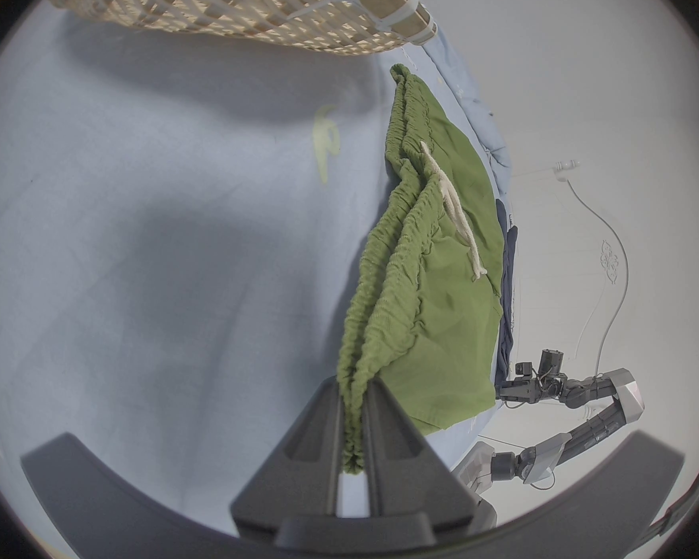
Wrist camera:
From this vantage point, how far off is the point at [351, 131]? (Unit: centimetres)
12.4 centimetres

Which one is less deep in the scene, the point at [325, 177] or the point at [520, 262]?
the point at [325, 177]

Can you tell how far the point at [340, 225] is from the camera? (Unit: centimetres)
11.4 centimetres

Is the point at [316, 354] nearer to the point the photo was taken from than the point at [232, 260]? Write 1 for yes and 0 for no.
0

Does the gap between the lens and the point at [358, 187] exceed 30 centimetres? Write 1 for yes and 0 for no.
0

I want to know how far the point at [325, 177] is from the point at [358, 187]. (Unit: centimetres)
2.6 centimetres

